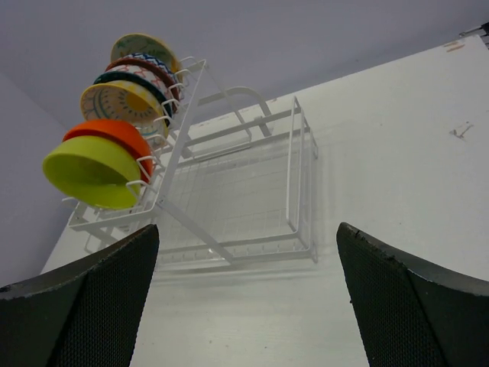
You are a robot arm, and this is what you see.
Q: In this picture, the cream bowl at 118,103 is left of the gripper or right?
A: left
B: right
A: A: left
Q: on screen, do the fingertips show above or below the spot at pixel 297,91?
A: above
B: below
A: B: below
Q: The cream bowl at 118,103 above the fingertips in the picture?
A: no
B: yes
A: B: yes
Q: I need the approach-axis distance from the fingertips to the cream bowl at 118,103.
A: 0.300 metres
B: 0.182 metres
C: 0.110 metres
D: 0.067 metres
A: A: 0.300 metres
